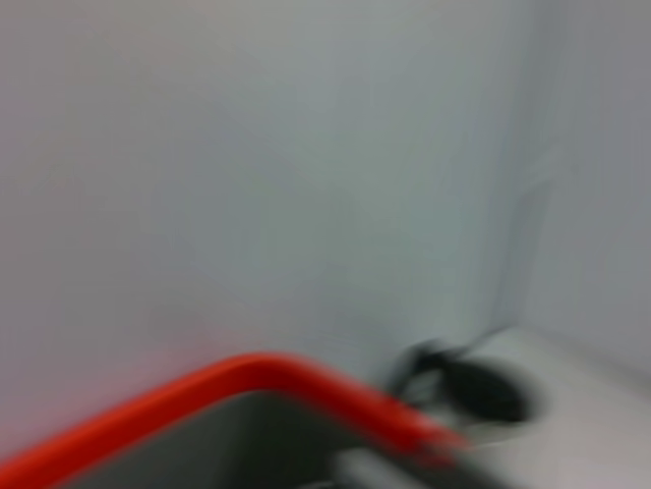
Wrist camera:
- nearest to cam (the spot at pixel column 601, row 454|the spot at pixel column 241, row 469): the spot at pixel column 241, row 469
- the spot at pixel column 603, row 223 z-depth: 725 mm
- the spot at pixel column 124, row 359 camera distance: 346 mm
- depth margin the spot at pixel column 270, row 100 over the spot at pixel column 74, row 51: 102 mm
